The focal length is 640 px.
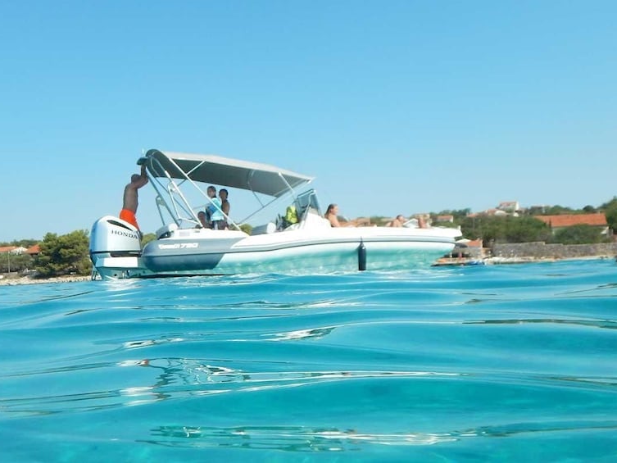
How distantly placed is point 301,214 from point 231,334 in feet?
25.6

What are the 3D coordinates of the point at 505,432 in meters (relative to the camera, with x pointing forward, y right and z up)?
(1.46, 0.45, -0.46)

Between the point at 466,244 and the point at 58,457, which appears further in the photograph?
the point at 466,244

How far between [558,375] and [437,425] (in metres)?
0.67

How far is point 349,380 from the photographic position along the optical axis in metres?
1.94

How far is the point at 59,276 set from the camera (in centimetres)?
2846

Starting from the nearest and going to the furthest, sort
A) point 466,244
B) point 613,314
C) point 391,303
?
point 613,314, point 391,303, point 466,244

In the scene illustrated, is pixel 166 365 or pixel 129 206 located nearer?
pixel 166 365

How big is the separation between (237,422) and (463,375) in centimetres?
77

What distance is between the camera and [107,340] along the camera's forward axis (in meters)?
3.12

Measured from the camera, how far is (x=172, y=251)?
9546mm

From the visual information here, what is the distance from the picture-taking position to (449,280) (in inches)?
245

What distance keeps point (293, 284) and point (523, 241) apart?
4743cm

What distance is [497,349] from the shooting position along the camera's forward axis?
8.19 ft

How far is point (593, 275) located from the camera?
6146mm

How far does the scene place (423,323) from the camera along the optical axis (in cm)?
309

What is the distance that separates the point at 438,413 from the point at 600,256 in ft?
129

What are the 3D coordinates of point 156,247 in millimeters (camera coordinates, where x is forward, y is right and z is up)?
(9577, -2297, -235)

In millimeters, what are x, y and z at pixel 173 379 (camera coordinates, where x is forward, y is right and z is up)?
(2088, -444, -487)

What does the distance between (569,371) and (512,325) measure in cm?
88

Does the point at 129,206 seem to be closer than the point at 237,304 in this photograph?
No

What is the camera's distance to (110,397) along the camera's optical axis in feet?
6.24

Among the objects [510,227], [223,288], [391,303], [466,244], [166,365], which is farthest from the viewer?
[510,227]
